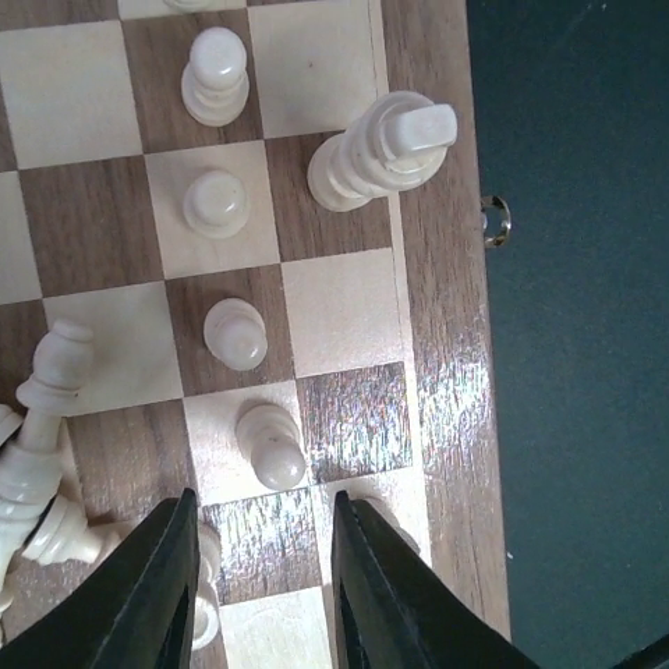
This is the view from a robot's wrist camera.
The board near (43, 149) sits 9.9 cm from the gripper's fingertips.
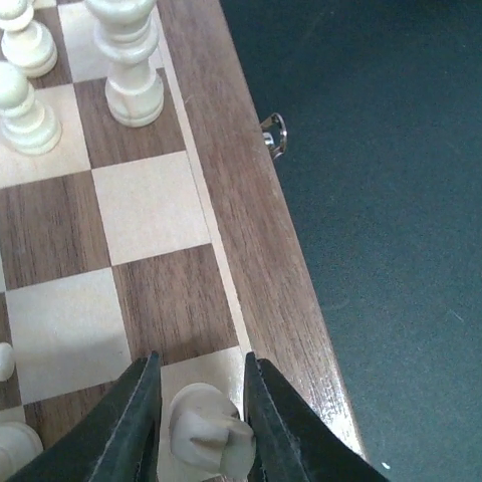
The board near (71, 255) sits 5.1 cm from the gripper's fingertips.
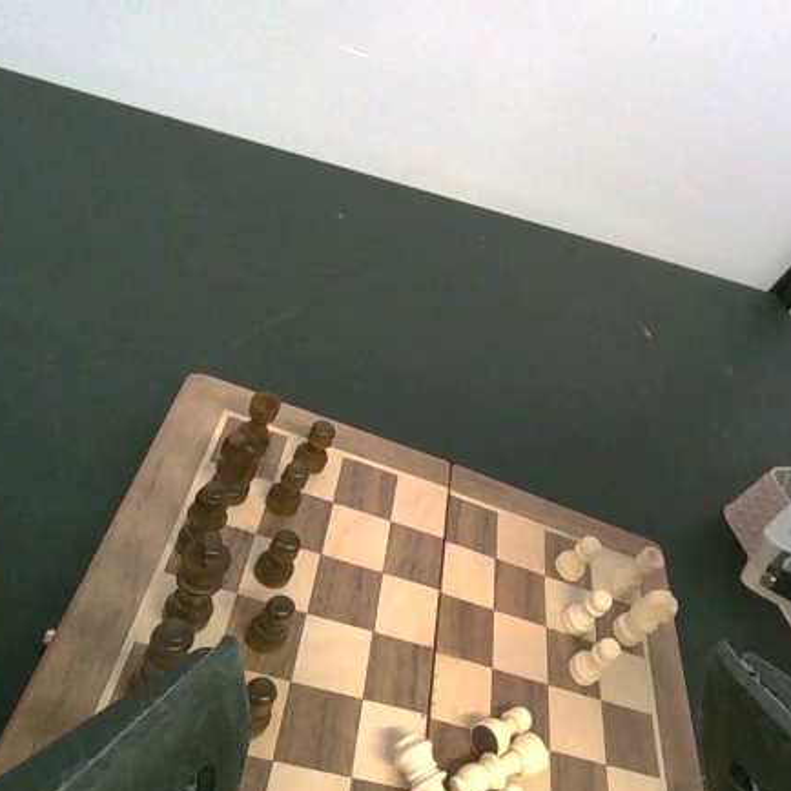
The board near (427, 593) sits 24.2 cm from the gripper's fingertips.
